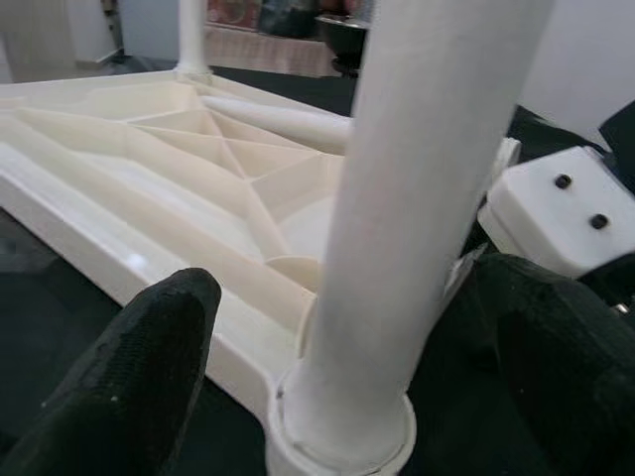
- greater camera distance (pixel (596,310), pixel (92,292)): pixel (92,292)
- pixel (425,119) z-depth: 86 millimetres
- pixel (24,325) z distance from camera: 203 millimetres
